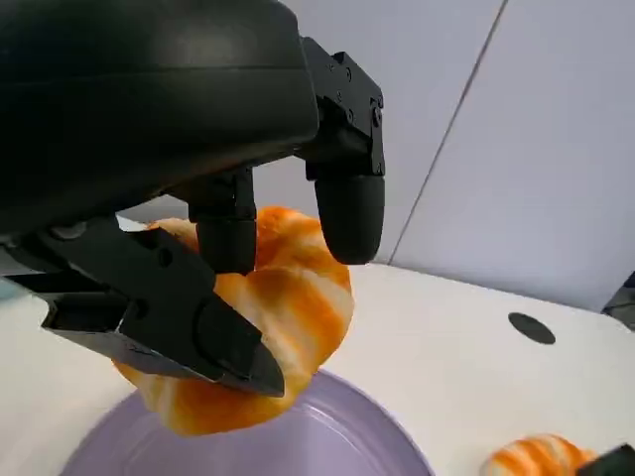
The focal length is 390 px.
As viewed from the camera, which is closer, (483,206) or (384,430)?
(384,430)

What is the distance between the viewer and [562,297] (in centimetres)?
57.8

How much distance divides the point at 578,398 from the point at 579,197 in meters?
0.259

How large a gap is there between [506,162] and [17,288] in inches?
20.08

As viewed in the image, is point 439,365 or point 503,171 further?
point 503,171

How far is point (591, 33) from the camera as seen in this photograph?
1.332ft

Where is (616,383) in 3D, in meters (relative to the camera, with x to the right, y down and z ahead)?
(0.315, 0.155, 0.414)

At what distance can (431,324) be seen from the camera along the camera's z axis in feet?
1.369

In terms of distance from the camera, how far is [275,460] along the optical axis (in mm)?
228

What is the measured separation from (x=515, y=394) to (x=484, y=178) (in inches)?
10.11

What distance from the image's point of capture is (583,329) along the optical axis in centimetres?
51.0

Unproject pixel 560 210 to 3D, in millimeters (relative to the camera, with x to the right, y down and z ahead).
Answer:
(311, -38, 508)

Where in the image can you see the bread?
(249,317)

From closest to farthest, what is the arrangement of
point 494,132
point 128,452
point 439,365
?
1. point 128,452
2. point 439,365
3. point 494,132

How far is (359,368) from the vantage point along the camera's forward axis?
1.069 feet

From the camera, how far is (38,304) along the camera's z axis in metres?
0.289

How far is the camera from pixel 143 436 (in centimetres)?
21.9

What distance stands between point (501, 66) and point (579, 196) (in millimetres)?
207
